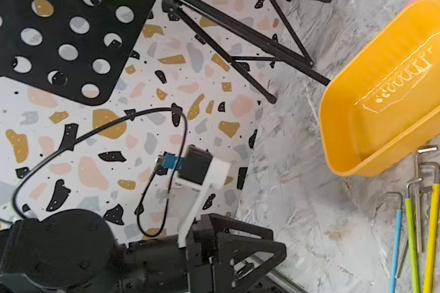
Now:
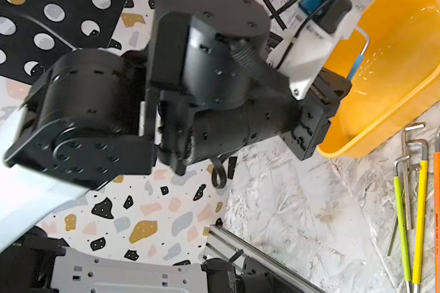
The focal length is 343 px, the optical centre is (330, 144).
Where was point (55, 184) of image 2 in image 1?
moved
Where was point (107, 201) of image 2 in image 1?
[118, 208]
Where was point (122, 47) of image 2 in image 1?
[140, 58]
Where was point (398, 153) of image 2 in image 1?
[411, 175]
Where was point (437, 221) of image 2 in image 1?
out of view
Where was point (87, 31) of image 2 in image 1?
[109, 43]
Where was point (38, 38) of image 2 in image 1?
[62, 48]
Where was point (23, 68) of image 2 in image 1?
[46, 77]
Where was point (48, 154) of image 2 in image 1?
moved
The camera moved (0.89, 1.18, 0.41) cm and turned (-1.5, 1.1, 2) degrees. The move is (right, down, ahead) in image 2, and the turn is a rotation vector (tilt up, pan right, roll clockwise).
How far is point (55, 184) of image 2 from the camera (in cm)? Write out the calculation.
Same point in image 1: it moved, so can't triangulate
Depth by eye ≈ 23.4 cm
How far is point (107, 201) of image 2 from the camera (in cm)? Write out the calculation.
Same point in image 1: (118, 208)
Lens distortion: small
With the camera's turn undone = (118, 208) rotated by (1.5, -1.1, -2) degrees = (112, 207)
Disparity in y = 207 - 201 = 6 px, too small to triangulate
Depth by eye ≈ 72.0 cm
